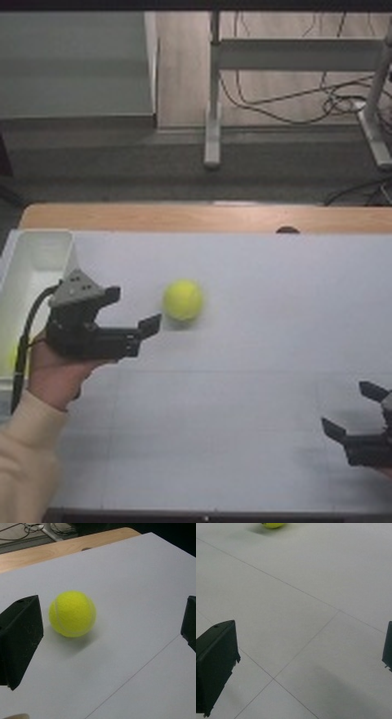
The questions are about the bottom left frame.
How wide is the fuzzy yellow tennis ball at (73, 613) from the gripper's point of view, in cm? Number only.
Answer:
6.3
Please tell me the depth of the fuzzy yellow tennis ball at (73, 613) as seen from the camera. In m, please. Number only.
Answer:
0.226
